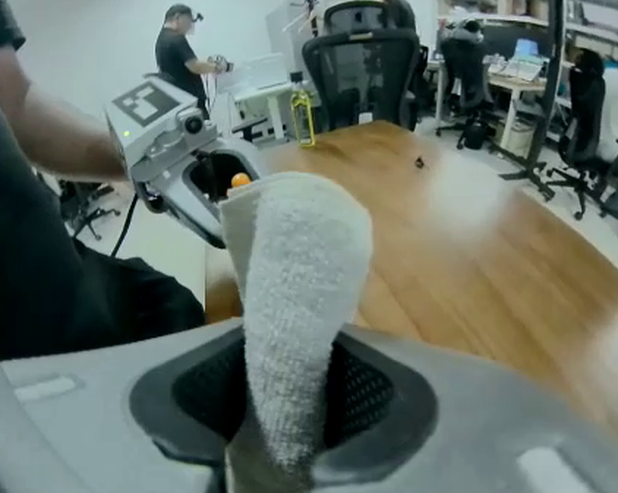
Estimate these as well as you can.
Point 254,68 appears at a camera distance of 136 cm.
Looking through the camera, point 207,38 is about 161 cm away.
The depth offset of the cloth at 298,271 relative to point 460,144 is -178 cm.
